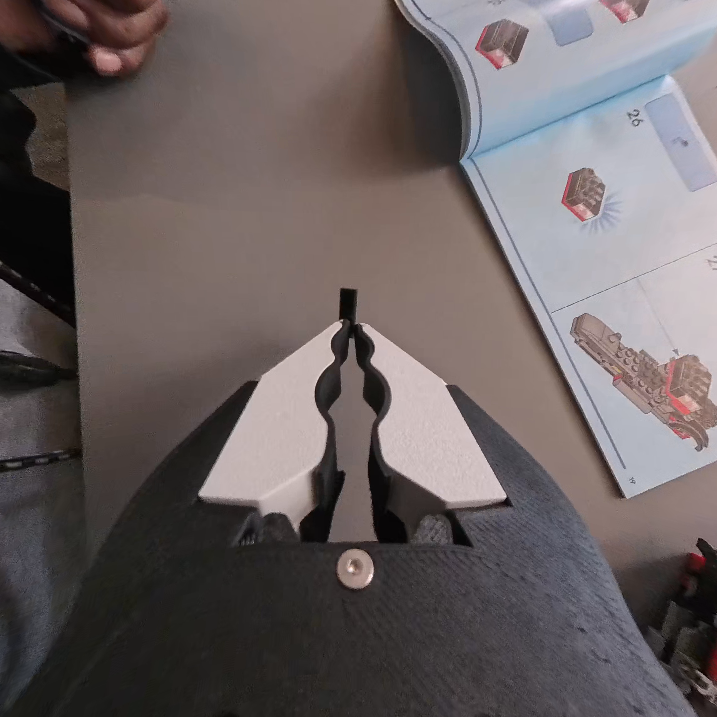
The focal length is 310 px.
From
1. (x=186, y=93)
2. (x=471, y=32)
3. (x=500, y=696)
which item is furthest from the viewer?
(x=186, y=93)

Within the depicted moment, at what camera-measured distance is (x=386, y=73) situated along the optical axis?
0.18m

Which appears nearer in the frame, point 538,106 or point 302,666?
point 302,666

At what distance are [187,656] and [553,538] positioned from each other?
0.06 metres

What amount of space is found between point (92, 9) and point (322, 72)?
4.47 inches

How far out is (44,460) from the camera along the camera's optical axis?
0.17 m

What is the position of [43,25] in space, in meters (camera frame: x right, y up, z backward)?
(-0.166, 0.176, -0.160)

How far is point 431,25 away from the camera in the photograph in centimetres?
16.2

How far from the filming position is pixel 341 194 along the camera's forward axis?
175 millimetres

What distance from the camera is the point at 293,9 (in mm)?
185

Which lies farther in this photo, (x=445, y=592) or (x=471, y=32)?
(x=471, y=32)

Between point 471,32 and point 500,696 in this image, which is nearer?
point 500,696

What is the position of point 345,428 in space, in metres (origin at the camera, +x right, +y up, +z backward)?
(-0.007, -0.037, -0.164)

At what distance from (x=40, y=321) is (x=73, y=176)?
0.293ft

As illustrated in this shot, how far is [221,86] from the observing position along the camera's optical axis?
0.18 meters

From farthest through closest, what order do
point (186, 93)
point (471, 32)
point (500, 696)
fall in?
point (186, 93)
point (471, 32)
point (500, 696)

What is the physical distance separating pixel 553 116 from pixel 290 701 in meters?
0.24

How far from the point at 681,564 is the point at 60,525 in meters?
0.32

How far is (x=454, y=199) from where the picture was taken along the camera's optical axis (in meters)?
0.17

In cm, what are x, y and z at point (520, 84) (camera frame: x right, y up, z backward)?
(7.7, 13.1, -14.7)

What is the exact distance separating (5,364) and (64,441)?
0.05 meters

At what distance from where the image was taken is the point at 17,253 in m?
0.21

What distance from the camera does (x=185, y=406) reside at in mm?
167
